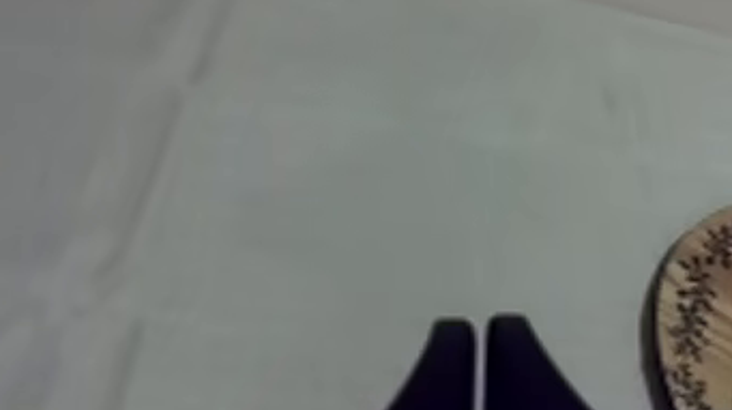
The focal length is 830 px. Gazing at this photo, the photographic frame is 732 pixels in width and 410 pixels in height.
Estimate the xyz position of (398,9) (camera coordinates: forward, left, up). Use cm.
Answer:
(60.2, -2.3, 14.4)

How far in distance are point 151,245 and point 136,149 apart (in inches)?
2.84

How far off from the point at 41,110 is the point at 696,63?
0.496 m

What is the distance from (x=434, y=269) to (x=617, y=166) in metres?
0.166

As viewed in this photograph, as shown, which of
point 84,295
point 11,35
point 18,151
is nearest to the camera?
point 84,295

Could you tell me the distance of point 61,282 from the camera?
35.1 centimetres

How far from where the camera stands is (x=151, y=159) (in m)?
0.423

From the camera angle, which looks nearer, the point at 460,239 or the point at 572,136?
the point at 460,239

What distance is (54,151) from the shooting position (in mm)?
414

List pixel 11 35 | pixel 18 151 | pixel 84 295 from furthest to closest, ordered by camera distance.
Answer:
1. pixel 11 35
2. pixel 18 151
3. pixel 84 295

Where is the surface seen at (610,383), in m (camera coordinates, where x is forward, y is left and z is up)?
(0.366, -0.111, -0.084)

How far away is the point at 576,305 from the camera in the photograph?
0.403m

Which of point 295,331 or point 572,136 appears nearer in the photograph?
point 295,331

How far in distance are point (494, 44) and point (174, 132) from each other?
254 mm

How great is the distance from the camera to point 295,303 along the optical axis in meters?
0.371

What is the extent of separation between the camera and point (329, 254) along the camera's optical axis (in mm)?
398

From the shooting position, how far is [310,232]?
1.342 feet

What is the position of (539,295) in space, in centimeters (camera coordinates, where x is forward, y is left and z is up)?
(40.4, -8.5, -4.5)

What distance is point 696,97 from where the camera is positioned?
1.931 ft

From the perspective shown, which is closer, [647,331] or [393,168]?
[647,331]

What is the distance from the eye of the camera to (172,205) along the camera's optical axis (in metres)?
0.402

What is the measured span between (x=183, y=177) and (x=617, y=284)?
0.230m

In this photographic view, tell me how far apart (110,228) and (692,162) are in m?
0.365
